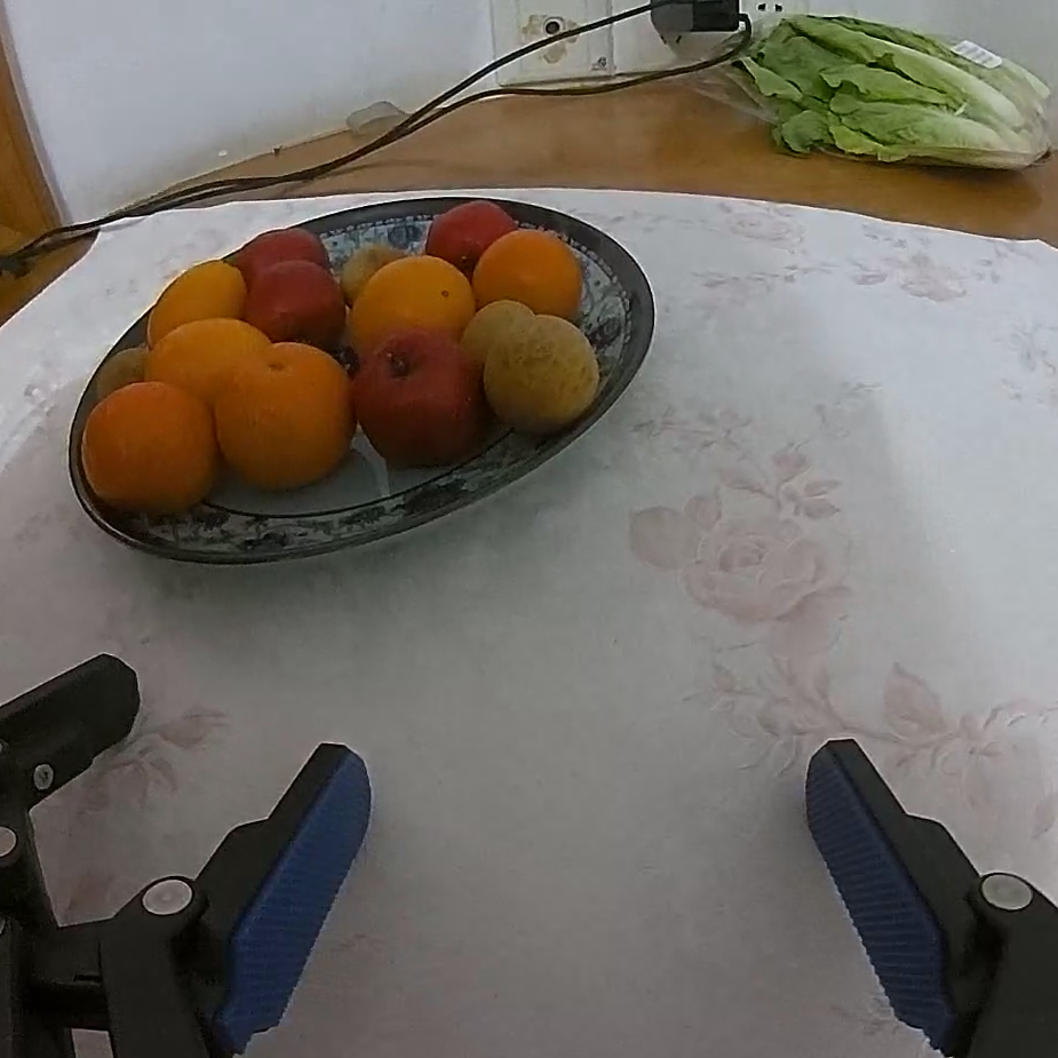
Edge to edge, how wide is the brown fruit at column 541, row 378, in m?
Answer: The width of the brown fruit at column 541, row 378 is 0.025 m.
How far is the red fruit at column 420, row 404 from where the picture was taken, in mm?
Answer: The distance from the camera to the red fruit at column 420, row 404 is 143 mm.
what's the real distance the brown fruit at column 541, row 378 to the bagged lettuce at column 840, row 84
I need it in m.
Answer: Measured in 3D, the distance from the brown fruit at column 541, row 378 to the bagged lettuce at column 840, row 84 is 0.331 m.
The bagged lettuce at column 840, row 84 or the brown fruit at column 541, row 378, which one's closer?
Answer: Of the brown fruit at column 541, row 378 and the bagged lettuce at column 840, row 84, the camera is closer to the brown fruit.
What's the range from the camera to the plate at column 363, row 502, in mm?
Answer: The plate at column 363, row 502 has a depth from the camera of 157 mm.
